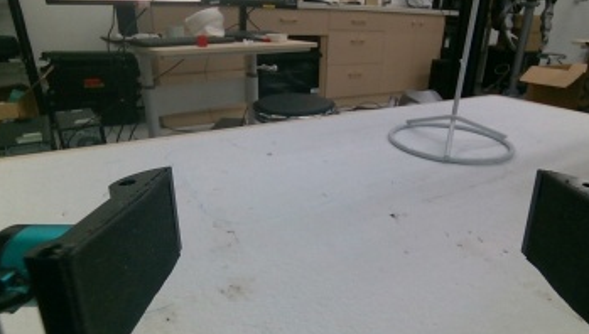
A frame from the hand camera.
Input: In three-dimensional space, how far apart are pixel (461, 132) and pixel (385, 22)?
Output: 2.19 metres
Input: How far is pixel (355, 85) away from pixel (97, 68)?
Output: 1.56 metres
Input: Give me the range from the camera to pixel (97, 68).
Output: 1.99 metres
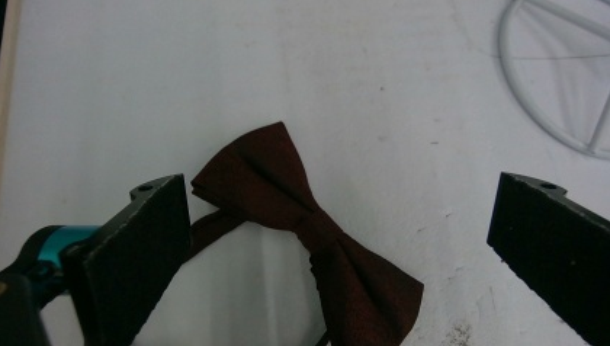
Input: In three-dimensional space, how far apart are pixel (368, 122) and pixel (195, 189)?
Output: 0.10 metres
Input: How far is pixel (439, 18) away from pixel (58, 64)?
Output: 0.23 metres
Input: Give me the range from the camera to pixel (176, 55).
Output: 0.18 metres
